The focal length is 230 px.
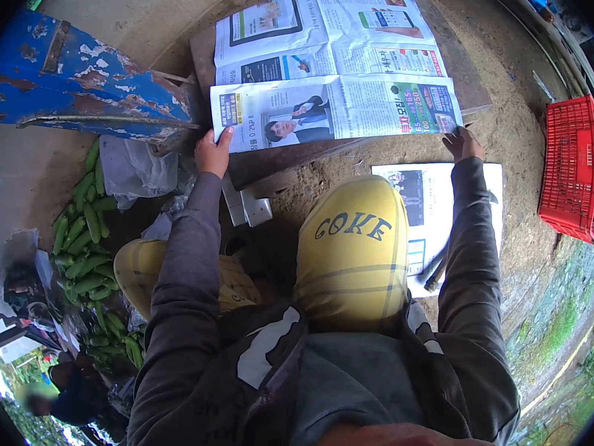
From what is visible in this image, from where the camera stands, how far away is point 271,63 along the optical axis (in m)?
0.415

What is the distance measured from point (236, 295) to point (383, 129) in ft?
1.441

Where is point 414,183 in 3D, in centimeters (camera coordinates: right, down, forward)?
(35.3, -11.8, 61.3)

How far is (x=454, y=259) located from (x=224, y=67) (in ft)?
2.053

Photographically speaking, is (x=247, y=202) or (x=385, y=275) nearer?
(x=385, y=275)

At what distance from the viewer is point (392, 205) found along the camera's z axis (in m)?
0.234

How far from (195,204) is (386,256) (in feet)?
0.961

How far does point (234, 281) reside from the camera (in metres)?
0.514

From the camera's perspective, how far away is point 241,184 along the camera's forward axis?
465mm

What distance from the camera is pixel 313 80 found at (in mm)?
407

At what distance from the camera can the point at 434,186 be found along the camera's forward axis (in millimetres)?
599

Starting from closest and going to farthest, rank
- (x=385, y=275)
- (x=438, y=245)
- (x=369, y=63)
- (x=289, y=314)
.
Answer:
(x=385, y=275) → (x=289, y=314) → (x=369, y=63) → (x=438, y=245)

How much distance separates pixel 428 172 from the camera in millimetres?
597

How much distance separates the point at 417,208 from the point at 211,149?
1.920 ft

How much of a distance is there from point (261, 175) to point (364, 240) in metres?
0.289

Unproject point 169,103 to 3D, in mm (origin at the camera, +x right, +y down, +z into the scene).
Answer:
(-260, -243, 364)

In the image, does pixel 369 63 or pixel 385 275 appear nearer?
pixel 385 275

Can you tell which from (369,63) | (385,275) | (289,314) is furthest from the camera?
(369,63)

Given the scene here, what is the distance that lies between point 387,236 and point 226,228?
55.5 cm

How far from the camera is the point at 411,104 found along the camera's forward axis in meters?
0.391

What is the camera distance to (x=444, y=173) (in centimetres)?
58.8

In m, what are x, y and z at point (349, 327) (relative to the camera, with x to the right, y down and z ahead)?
(0.071, 0.142, 0.281)

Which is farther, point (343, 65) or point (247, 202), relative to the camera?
point (247, 202)
